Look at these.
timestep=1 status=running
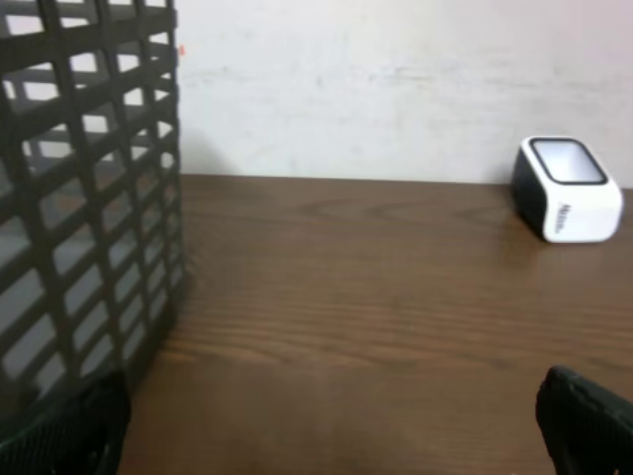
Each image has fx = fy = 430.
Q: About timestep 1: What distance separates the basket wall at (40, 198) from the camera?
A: 161 millimetres
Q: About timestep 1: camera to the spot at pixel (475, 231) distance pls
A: 492 millimetres
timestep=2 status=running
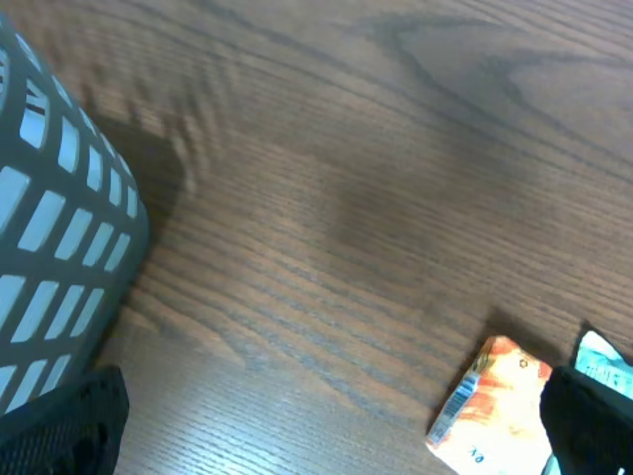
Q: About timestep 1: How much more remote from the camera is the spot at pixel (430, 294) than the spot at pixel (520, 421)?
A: 116 millimetres
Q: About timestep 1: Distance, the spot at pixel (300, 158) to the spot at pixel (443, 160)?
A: 205 millimetres
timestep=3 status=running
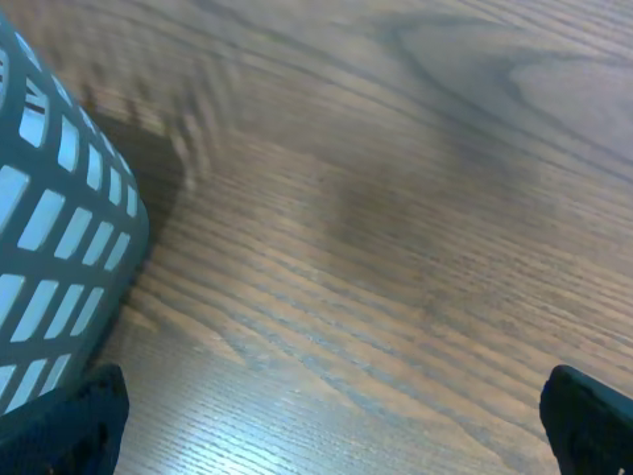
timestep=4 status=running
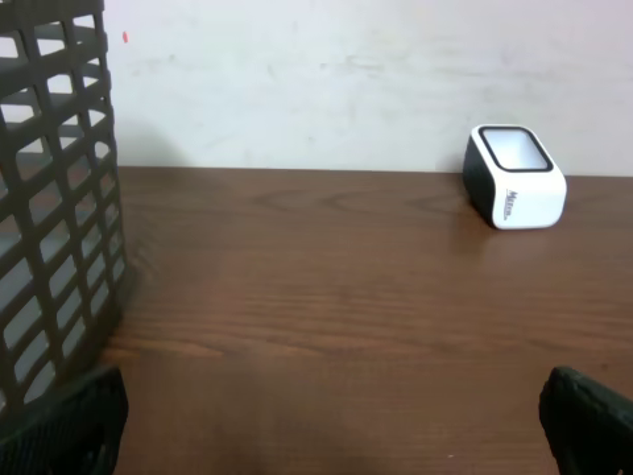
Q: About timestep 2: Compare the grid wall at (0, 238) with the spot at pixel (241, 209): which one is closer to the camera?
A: The grid wall at (0, 238)
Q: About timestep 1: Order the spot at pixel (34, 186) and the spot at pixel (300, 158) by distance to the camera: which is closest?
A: The spot at pixel (34, 186)
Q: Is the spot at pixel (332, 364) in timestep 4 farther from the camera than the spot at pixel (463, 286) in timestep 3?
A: Yes
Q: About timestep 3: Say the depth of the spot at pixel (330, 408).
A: 255 millimetres
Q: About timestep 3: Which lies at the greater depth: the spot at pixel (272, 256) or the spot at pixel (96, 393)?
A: The spot at pixel (272, 256)
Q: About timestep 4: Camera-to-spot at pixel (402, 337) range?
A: 338 millimetres
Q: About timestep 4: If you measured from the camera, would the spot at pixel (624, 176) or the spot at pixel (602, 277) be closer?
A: The spot at pixel (602, 277)
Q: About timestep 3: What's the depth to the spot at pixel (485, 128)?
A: 291 millimetres
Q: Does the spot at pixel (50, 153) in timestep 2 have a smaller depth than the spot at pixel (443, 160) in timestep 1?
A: Yes
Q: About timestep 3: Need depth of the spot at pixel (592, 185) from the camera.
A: 279 millimetres
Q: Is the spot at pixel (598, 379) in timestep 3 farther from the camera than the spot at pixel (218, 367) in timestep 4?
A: No
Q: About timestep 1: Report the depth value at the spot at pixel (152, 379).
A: 306 millimetres
